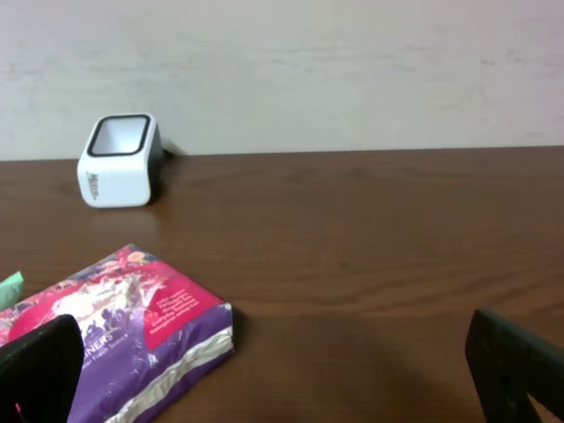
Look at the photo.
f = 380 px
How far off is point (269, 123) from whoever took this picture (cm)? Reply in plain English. Its depth is about 58.7 cm.
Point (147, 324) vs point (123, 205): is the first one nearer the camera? yes
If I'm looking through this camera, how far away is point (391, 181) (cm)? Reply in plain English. Somewhere near 51.9 cm.
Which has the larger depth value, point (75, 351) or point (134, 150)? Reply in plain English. Point (134, 150) is the farther one.
